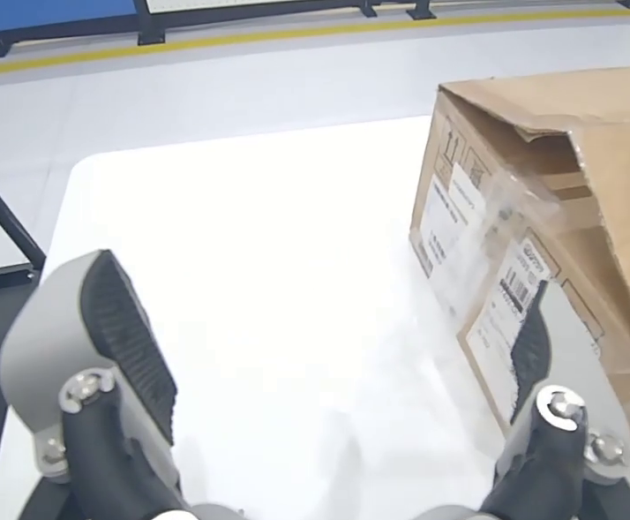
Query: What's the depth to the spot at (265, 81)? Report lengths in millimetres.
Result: approx. 1925mm
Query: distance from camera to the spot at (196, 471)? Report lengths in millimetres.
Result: approx. 293mm
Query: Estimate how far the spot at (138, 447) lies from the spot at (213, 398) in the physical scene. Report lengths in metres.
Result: approx. 0.267m
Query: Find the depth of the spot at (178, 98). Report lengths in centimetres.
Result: approx. 185.8cm
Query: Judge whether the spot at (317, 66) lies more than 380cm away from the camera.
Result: no
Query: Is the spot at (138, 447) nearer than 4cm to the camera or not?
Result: no
